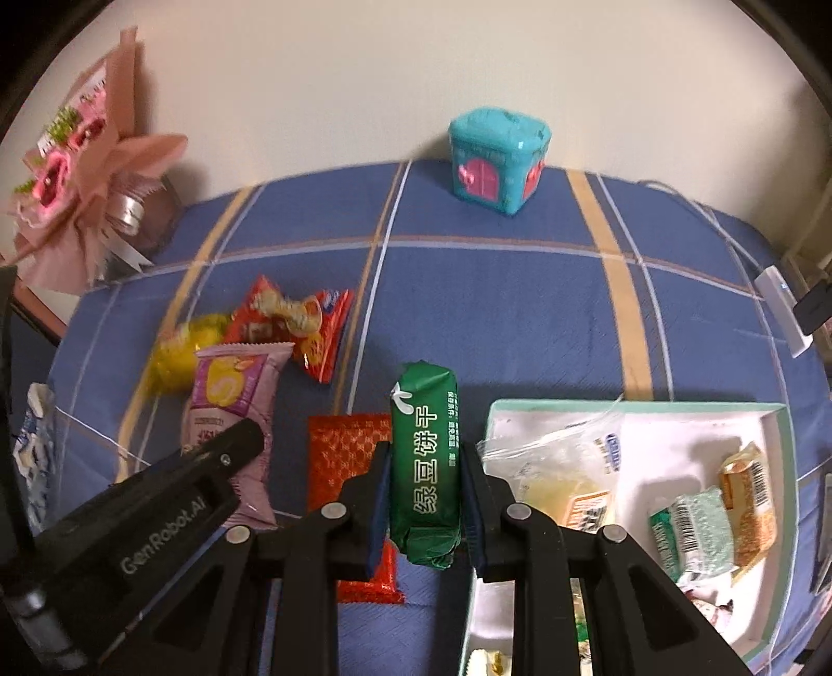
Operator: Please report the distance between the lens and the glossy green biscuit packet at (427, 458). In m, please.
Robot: 0.110
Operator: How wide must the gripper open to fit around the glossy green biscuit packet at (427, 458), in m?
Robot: 0.024
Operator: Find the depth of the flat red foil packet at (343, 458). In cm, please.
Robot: 18.8
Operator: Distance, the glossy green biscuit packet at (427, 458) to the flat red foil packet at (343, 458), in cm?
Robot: 9.6
